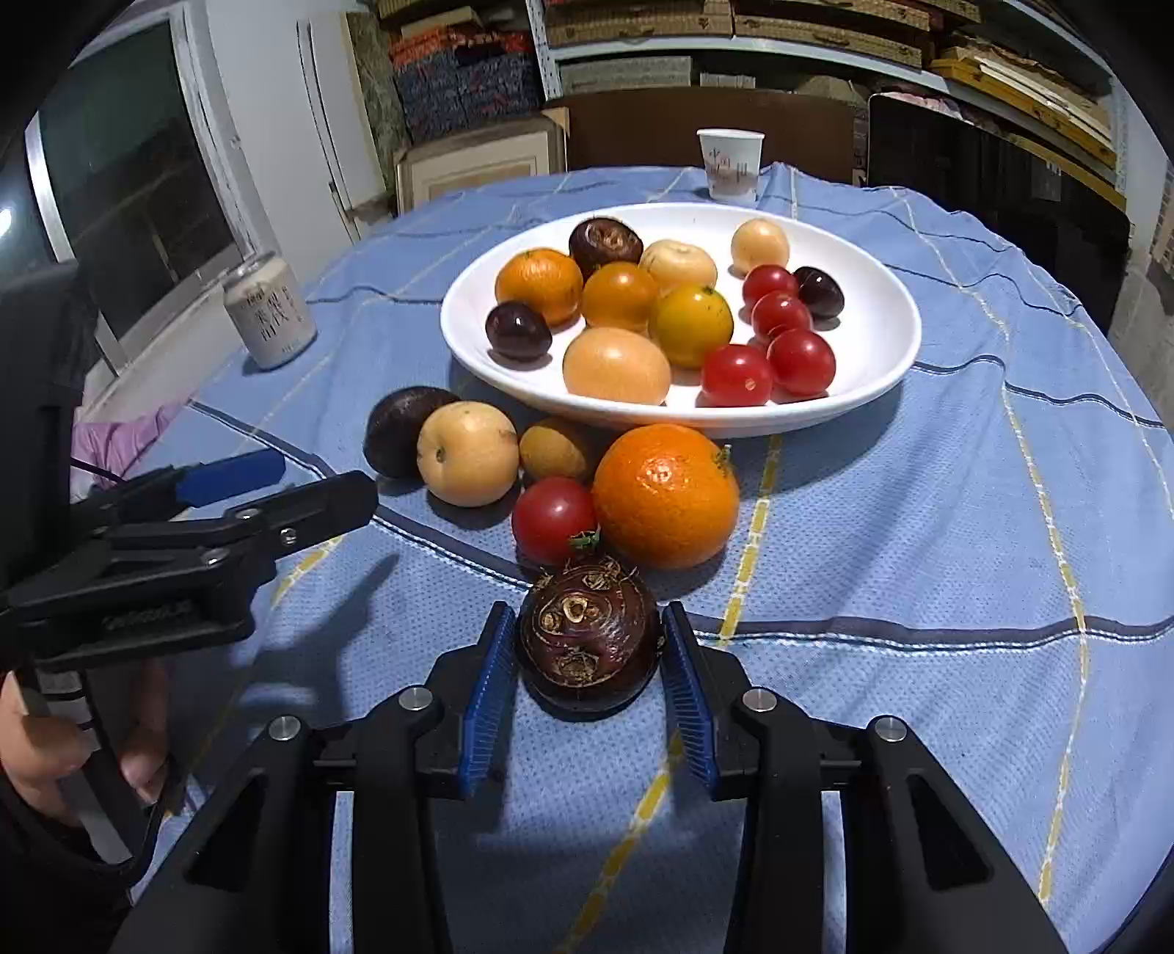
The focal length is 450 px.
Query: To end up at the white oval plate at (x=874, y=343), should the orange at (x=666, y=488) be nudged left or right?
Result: Right.
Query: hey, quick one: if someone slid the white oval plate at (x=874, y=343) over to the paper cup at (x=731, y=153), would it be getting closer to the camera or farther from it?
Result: Farther.
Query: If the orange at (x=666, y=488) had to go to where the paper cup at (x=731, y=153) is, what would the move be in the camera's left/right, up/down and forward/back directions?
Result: Right 0.125 m, up 0.353 m, forward 0.225 m.
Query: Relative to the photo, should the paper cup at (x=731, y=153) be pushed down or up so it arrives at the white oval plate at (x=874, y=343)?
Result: Down.
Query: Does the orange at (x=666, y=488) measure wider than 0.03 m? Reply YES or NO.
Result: YES.
